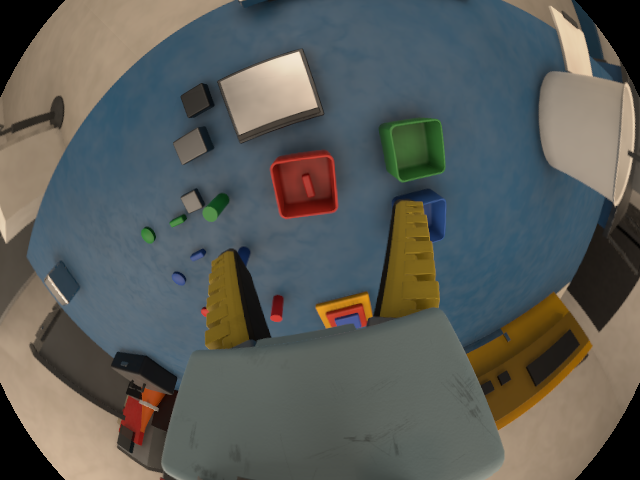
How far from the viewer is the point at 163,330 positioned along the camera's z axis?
0.521m

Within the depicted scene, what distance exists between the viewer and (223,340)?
0.070 metres

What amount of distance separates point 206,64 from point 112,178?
286 mm

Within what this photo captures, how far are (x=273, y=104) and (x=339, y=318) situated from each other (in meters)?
0.418

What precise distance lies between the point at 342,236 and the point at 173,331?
0.612m

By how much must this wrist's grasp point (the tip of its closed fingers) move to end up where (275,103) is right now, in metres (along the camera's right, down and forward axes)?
(-0.053, -0.172, 0.081)

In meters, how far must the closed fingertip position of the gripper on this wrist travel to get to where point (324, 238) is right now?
0.225

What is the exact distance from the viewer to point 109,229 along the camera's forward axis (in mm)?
315

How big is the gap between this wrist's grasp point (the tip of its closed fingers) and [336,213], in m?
0.207

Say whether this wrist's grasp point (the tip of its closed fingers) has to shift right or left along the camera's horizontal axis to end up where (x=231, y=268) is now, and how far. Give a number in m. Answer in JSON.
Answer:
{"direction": "left", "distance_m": 0.049}

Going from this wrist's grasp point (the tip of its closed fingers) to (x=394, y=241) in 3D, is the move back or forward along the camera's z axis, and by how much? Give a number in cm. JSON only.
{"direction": "back", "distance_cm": 4.8}

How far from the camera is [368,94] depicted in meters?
0.241

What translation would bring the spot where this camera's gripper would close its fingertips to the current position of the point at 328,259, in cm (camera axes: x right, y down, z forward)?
(1.9, 3.4, 25.0)

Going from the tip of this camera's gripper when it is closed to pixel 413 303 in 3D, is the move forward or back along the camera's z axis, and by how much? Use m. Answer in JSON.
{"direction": "back", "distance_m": 0.079}

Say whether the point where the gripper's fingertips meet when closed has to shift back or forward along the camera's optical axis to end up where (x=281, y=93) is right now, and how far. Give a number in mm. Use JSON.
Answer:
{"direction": "forward", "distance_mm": 75}

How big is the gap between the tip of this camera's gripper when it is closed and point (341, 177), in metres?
0.196

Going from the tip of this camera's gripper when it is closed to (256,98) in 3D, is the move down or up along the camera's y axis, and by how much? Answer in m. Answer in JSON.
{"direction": "up", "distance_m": 0.179}

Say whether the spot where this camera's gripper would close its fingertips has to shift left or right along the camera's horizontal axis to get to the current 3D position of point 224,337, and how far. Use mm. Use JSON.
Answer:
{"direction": "left", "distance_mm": 35}

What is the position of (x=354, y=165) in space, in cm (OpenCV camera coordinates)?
(5.1, -11.1, 29.8)

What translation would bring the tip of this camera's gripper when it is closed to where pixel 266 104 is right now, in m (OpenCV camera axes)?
(-0.064, -0.172, 0.081)
